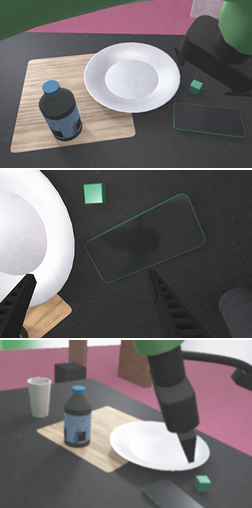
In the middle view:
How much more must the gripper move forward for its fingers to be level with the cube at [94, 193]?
About 0.120 meters
